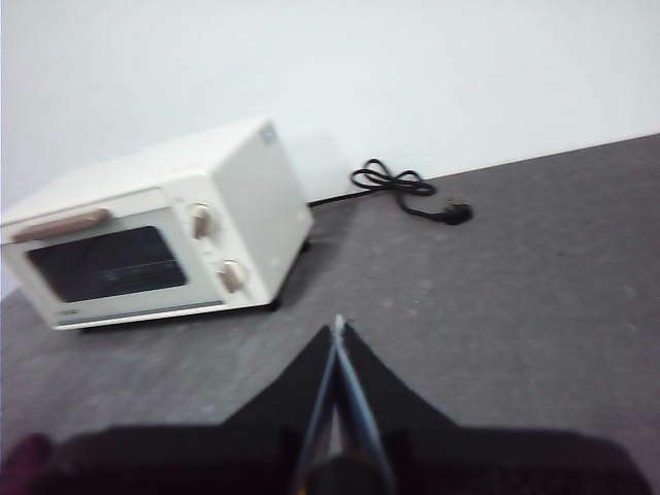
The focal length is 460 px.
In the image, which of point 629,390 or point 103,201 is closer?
point 629,390

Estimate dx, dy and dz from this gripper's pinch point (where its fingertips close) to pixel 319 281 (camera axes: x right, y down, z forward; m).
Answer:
(-0.026, 0.021, 0.493)

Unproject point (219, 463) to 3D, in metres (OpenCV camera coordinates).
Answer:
(-0.013, 0.024, 0.053)

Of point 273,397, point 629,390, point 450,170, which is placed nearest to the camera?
point 273,397

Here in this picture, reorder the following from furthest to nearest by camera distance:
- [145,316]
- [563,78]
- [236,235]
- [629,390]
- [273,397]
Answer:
[563,78] > [145,316] > [236,235] > [629,390] > [273,397]

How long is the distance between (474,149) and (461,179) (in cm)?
5.5

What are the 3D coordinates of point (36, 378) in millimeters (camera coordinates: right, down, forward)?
(-409, 180, 632)

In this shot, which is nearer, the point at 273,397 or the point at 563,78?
the point at 273,397

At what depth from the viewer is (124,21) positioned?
2.540 feet

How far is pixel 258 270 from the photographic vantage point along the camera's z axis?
0.549 meters

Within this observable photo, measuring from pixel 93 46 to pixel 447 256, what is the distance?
0.703 meters

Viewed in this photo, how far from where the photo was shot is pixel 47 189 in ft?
2.197

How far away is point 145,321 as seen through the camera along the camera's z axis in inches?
26.73

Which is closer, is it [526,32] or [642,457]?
[642,457]

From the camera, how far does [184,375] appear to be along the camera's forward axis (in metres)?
0.540

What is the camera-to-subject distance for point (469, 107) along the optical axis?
731mm

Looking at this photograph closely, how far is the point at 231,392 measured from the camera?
0.490 m

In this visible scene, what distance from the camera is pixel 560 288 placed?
47.5cm

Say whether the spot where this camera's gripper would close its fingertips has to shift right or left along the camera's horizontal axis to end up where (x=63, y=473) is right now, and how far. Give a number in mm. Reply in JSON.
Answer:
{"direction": "left", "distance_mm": 31}

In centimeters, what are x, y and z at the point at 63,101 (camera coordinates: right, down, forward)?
(-51.9, -27.3, 88.3)

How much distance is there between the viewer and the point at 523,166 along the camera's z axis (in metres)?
0.734

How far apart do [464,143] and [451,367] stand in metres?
0.450

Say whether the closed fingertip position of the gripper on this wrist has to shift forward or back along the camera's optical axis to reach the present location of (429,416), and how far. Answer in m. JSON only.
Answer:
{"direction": "back", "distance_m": 0.050}

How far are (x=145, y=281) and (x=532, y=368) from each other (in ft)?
1.503

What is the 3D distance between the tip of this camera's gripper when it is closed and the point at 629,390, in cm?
32.4

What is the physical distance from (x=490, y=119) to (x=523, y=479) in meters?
0.749

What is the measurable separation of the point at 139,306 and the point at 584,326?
52.8 centimetres
